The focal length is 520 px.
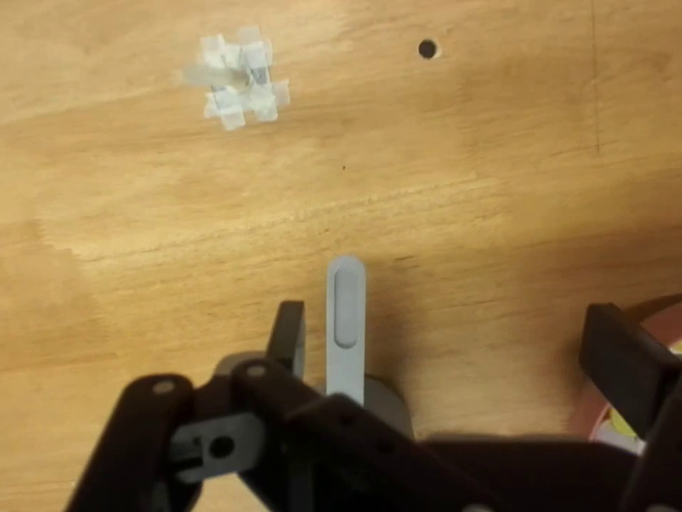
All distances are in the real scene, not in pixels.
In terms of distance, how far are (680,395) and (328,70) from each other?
0.226 metres

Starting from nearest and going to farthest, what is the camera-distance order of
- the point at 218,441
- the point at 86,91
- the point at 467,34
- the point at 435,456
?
the point at 435,456
the point at 218,441
the point at 467,34
the point at 86,91

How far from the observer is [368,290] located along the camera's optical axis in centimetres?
30.9

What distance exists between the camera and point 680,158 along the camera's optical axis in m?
0.271

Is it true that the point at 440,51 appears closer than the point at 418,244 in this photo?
Yes

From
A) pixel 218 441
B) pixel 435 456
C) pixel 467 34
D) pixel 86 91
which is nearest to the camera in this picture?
pixel 435 456

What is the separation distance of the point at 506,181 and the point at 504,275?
0.054 m

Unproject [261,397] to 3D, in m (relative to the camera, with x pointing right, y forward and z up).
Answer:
(-0.016, 0.106, -0.029)

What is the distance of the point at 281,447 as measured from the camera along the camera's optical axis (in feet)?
0.325

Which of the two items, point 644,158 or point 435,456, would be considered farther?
point 644,158

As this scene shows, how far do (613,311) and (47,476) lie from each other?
1.305ft

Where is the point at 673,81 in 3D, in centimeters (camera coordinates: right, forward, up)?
(16.6, 26.0, 8.7)

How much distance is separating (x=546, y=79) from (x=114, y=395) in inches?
12.89

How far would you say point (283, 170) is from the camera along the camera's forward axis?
292mm

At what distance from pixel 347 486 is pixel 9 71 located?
1.021 ft

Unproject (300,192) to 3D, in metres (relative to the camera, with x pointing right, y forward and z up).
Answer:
(-0.023, 0.295, 0.036)

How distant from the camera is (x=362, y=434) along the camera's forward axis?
0.287 ft

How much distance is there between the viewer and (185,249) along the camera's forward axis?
0.313 metres

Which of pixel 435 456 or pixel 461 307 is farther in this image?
pixel 461 307

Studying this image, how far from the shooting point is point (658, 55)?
0.844 ft

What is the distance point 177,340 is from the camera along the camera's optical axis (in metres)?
0.333

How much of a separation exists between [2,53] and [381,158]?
21.6cm

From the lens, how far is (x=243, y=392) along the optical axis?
109 mm
